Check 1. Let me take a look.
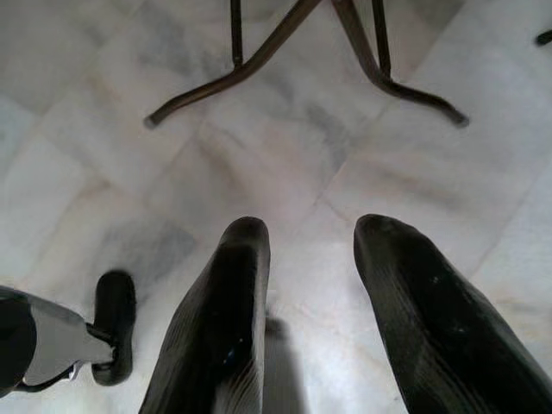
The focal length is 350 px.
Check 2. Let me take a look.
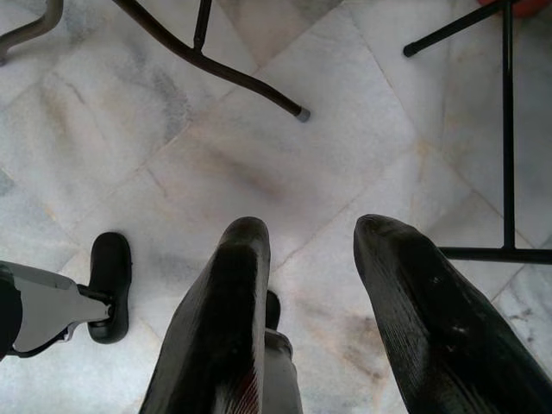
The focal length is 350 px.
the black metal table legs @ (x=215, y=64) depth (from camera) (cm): 56.3
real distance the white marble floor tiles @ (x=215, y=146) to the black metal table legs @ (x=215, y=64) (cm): 16.3
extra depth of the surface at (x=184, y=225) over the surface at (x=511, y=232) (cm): 14.2
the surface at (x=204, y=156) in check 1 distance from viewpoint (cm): 68.8
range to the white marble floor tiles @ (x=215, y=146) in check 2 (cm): 67.9
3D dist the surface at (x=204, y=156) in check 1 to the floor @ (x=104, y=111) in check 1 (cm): 22.8
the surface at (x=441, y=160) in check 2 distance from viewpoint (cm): 69.1
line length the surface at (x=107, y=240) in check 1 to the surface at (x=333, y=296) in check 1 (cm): 43.9
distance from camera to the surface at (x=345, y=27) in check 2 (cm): 71.9
